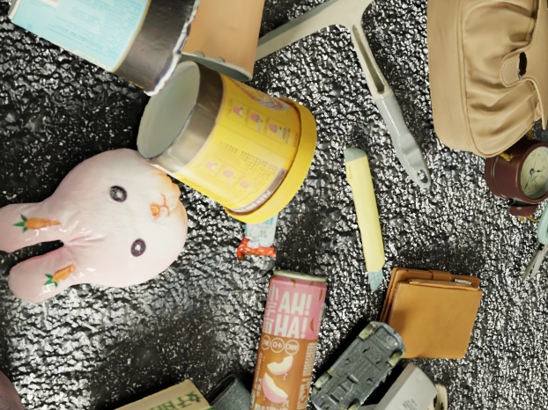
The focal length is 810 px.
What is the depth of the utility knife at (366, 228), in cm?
87.2
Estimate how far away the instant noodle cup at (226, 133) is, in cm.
69.8
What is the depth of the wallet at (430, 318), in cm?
94.5
